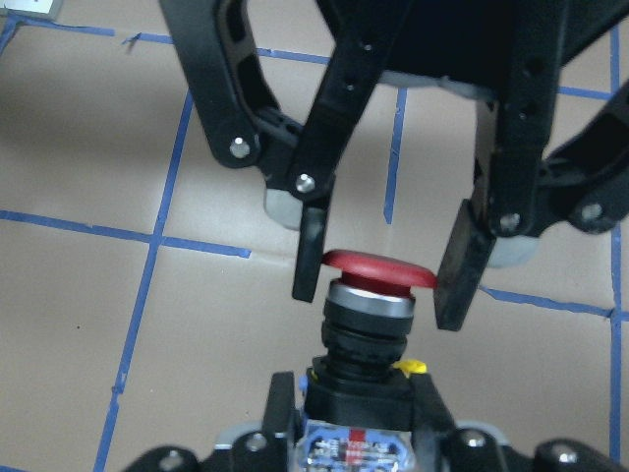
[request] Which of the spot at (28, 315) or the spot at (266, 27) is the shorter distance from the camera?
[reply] The spot at (28, 315), it seems.
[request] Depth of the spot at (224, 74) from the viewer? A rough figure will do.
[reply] Depth: 0.11 meters.
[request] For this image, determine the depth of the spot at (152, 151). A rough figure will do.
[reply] It's 0.51 meters away.
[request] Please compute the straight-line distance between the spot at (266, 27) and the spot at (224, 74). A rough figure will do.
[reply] It's about 0.49 meters.
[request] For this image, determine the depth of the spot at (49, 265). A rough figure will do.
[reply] Maybe 0.48 meters.
